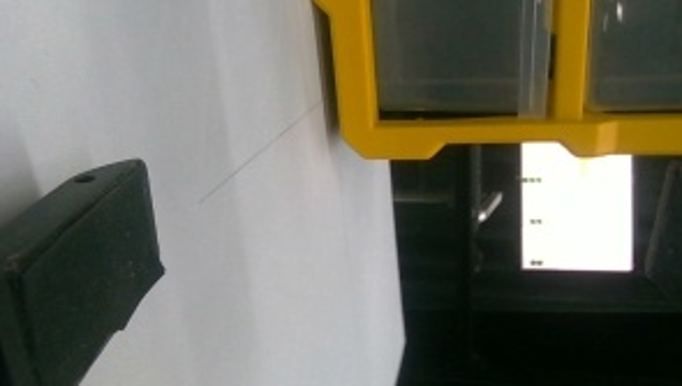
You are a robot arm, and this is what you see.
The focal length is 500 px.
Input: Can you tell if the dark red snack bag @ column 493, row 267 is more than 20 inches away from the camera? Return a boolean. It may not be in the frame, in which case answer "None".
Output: None
Input: is there a yellow drawer cabinet here
Return a boolean.
Output: True
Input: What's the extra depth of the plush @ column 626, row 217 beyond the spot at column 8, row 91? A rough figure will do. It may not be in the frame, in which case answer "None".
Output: None
